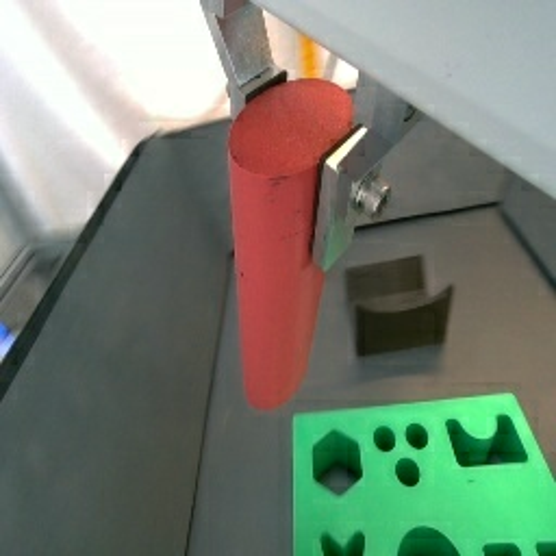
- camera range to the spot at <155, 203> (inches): 23
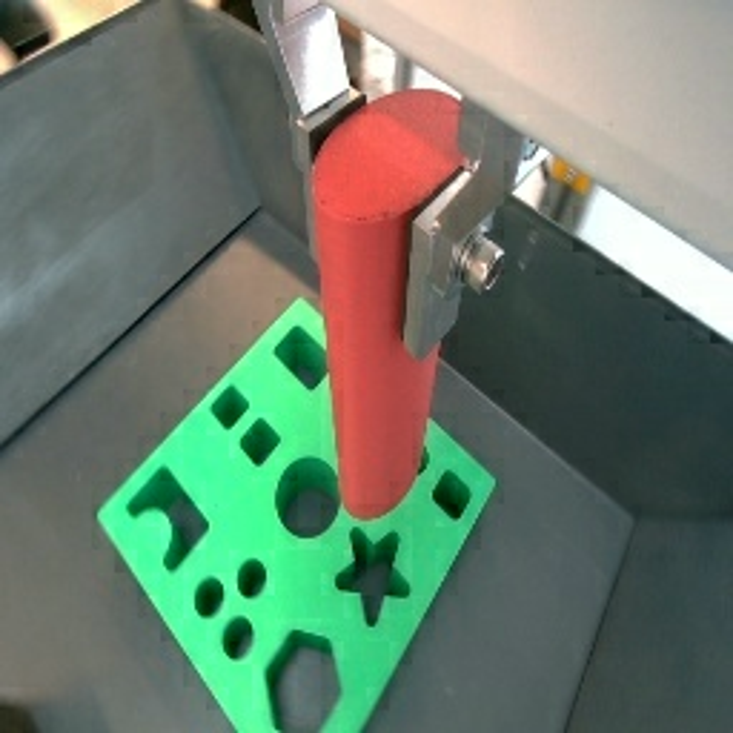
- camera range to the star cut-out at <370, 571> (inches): 15
